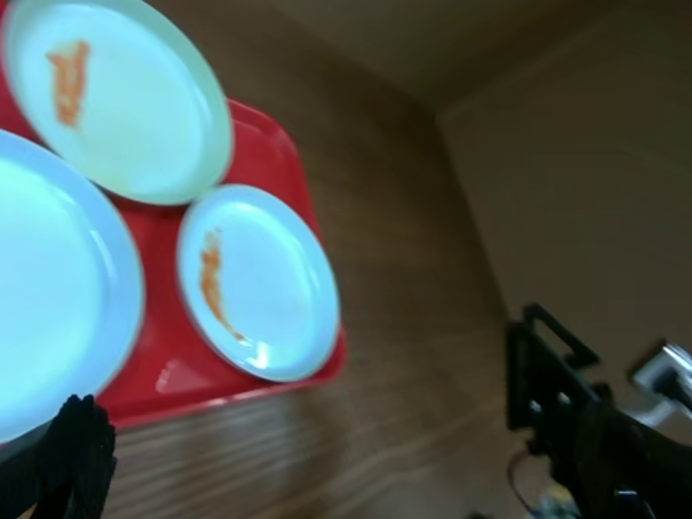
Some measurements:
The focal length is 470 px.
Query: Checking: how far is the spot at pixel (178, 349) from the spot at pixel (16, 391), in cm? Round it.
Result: 11cm.
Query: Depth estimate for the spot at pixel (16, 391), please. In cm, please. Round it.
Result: 26cm.
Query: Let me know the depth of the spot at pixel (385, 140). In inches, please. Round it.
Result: 30in.
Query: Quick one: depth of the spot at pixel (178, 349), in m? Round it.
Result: 0.34m.
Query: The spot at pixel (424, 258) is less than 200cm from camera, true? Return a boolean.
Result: True
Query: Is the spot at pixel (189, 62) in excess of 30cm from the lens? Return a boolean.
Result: True
